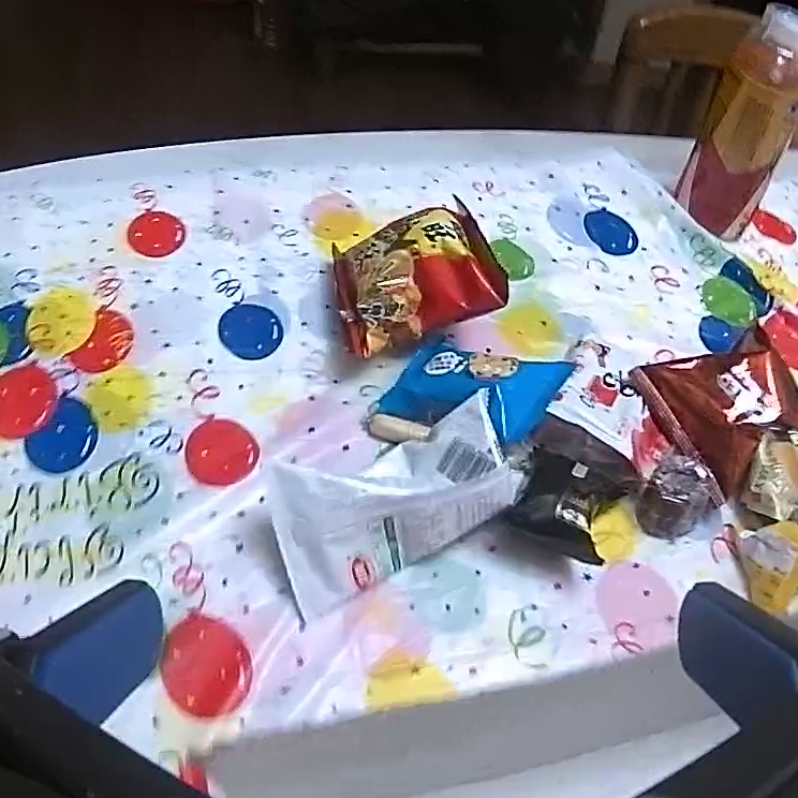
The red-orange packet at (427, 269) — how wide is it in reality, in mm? Around 92mm, I'd say.
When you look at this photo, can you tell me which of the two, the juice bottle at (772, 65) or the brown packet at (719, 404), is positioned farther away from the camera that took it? The juice bottle is farther.
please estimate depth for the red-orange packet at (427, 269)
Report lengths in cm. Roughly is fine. 44cm or so.
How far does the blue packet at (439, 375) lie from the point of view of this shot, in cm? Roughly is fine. The blue packet at (439, 375) sits about 42cm away.
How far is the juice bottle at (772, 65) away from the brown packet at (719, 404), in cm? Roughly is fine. It comes to 26cm.
